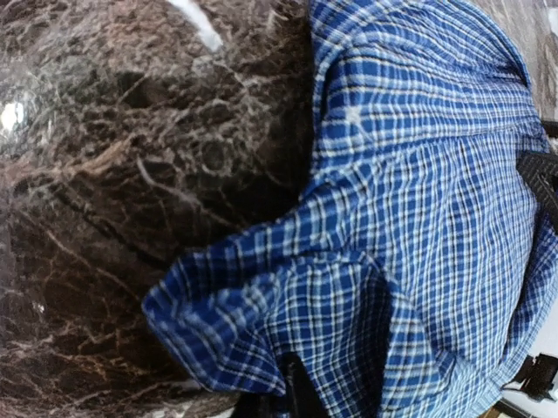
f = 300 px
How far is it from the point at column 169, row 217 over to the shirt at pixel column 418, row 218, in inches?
3.4

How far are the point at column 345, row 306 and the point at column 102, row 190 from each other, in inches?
3.1

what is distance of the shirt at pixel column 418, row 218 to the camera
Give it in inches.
4.0

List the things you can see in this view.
I can see a blue and white checked cloth garment, a dark brown marbled surface, and black parts of what looks like a gripper at the edges.

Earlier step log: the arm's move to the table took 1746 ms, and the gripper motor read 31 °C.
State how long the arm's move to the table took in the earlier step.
The arm's move to the table took 1746 ms.

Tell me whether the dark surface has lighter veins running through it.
Yes, the dark surface has lighter veins running through it.

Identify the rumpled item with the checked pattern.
It is a piece of blue and white checked fabric that looks like a shirt.

